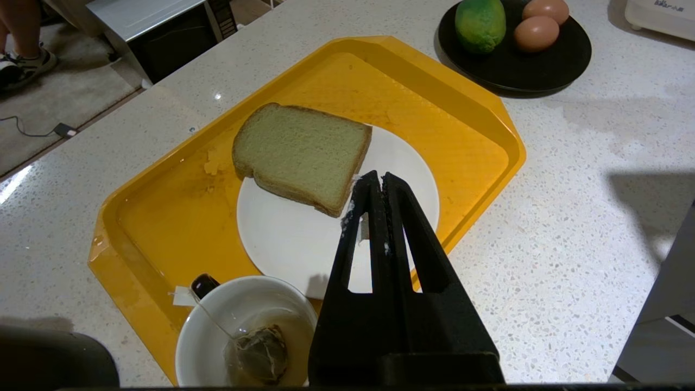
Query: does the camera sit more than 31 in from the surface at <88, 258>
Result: Nope.
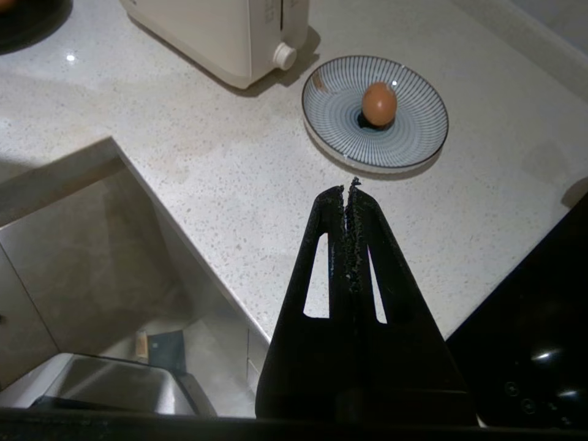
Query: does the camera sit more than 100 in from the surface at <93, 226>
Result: Nope.
